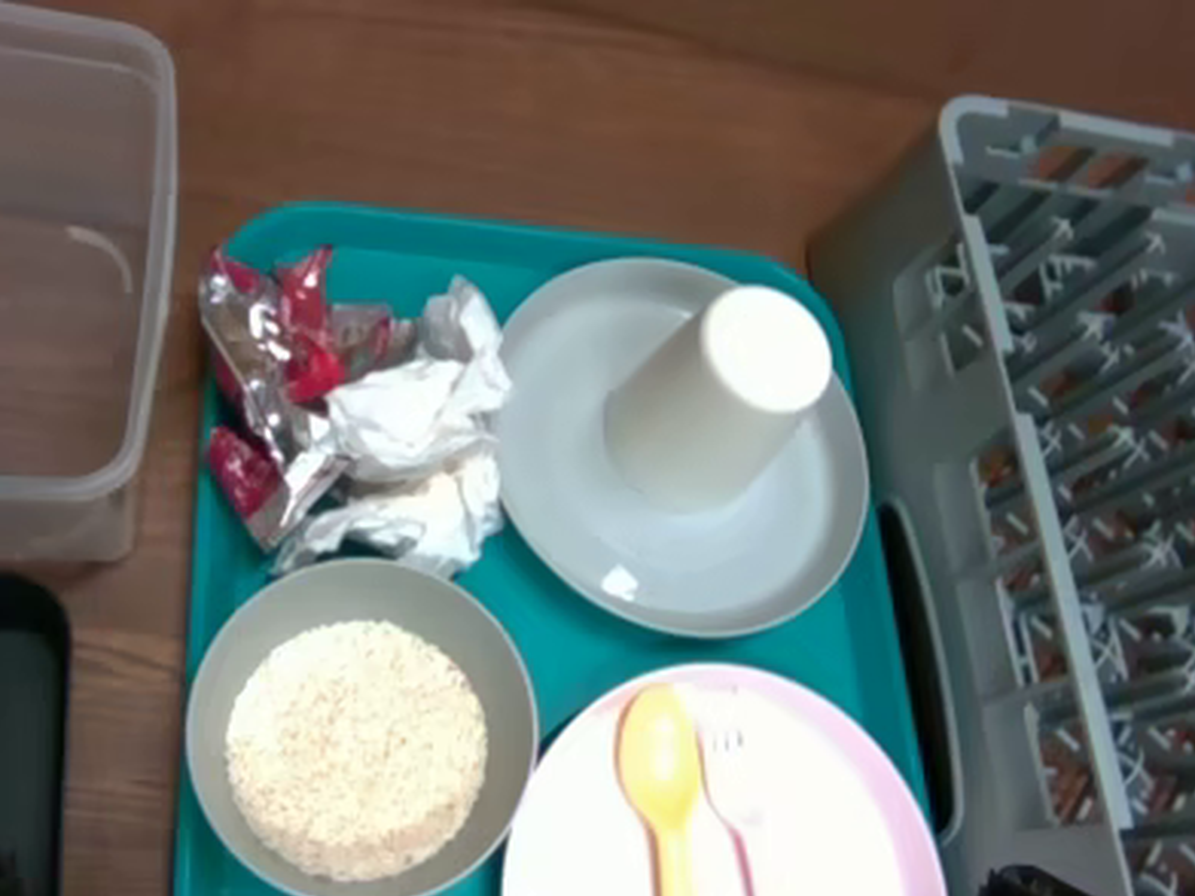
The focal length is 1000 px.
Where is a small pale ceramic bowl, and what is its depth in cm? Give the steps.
Location: (336, 592)
Edge pixels: (195, 680), (521, 789)
Apparent span = √((521 − 195)² + (789 − 680)²) = 344 px
Actual span ≈ 12.1 cm
Depth = focal length × actual span / apparent span = 1000 × 12.1 / 344 = 35.2 cm
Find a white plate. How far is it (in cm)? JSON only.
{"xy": [717, 574], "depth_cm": 44.4}
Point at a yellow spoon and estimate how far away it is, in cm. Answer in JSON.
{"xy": [656, 726], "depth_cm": 40.3}
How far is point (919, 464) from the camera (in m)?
0.445
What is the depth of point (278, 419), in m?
0.372
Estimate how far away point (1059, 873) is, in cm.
36.5
